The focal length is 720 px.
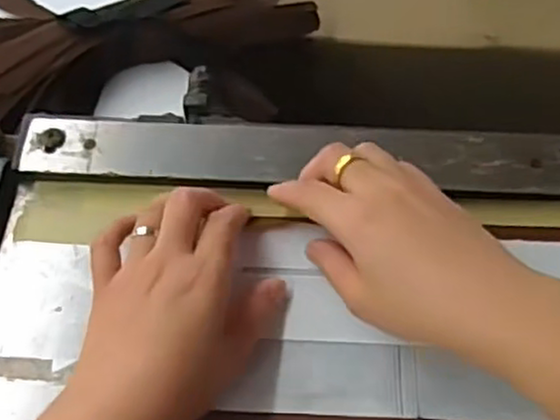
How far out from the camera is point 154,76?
2.025ft

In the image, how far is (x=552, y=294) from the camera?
29.5cm

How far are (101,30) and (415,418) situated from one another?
39.4cm

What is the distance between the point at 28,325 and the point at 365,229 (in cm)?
18.7

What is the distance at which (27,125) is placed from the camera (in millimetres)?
418

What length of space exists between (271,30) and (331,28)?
0.254 feet

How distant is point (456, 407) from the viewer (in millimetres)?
347

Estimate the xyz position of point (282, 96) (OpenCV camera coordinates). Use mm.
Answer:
(2, -99, 627)

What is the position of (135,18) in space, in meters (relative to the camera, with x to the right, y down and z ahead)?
(-0.117, -0.155, 0.573)

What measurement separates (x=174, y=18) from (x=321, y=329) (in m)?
0.315

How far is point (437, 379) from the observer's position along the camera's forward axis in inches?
13.97

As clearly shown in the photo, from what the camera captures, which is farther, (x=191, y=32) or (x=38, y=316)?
(x=191, y=32)

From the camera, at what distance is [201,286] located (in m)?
0.330

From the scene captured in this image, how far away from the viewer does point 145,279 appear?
0.335 m

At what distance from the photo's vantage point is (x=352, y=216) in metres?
0.325

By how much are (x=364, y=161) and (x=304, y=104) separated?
295 mm

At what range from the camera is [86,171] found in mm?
406

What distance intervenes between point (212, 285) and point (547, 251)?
185 mm

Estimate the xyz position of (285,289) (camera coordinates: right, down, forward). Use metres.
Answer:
(0.002, 0.041, 0.377)
